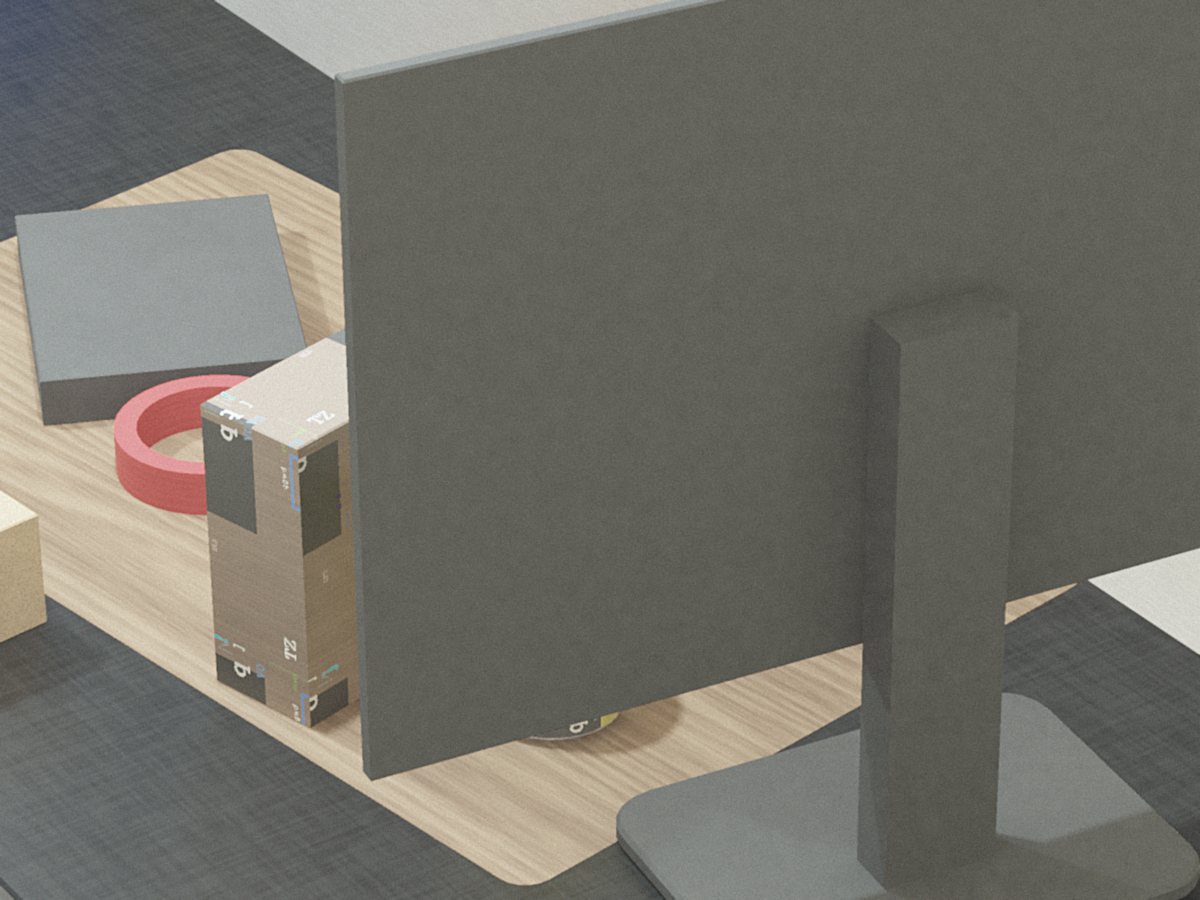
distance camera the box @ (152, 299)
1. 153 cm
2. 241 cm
2. 241 cm

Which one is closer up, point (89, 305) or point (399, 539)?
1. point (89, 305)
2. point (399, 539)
2. point (399, 539)

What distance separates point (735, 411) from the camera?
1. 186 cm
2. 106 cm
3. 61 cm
1. 186 cm

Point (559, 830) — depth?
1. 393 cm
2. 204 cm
2. 204 cm

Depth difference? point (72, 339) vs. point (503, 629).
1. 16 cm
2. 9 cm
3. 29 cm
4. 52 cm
4. 52 cm

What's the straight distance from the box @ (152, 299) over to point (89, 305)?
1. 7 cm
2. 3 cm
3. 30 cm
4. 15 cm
2. 3 cm

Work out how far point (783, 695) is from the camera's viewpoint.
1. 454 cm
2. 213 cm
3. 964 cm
2. 213 cm

